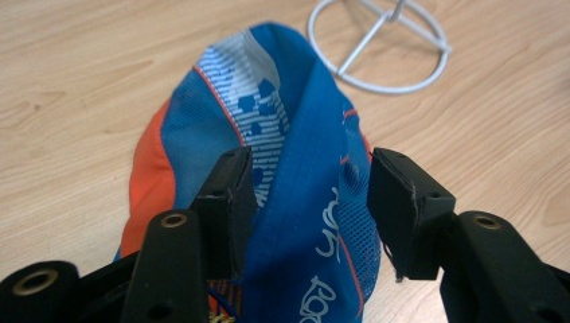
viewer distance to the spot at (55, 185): 198 millimetres
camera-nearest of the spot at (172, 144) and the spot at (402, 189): the spot at (402, 189)
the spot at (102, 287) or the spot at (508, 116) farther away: the spot at (508, 116)
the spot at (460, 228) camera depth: 67 millimetres
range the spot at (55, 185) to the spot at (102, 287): 179 millimetres
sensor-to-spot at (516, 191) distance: 227 millimetres
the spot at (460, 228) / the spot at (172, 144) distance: 172 millimetres
